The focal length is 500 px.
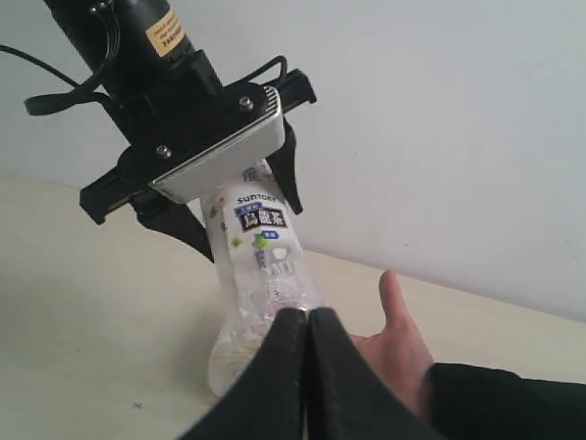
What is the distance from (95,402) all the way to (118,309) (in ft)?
0.477

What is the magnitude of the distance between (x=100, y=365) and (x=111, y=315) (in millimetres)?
85

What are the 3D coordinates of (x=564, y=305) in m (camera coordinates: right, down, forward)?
(0.351, 0.111, 0.652)

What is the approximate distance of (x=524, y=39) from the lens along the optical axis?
1.823 feet

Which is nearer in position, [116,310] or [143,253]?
[116,310]

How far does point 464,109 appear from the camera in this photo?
610mm

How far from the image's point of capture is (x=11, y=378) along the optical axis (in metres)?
0.477

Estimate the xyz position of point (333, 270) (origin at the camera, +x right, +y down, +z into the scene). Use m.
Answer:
(0.058, 0.071, 0.719)

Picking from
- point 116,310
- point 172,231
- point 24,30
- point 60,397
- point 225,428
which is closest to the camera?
point 225,428

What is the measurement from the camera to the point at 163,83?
0.815 feet

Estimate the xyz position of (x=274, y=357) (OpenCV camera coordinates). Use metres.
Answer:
(-0.003, 0.025, 0.092)

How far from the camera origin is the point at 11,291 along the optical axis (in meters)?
0.605

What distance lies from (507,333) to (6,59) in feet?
2.978

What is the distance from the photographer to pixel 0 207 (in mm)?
817

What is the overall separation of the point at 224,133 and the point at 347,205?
0.499m

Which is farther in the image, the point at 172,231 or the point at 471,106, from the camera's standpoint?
the point at 471,106

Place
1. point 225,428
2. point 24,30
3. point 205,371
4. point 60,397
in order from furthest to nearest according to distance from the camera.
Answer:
1. point 24,30
2. point 205,371
3. point 60,397
4. point 225,428

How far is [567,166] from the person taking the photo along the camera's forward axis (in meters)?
0.587

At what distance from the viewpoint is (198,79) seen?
24.8 centimetres

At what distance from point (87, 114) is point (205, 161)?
705mm

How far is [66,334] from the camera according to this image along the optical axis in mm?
541

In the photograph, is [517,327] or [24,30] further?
[24,30]

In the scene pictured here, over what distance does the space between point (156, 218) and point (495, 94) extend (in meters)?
0.463
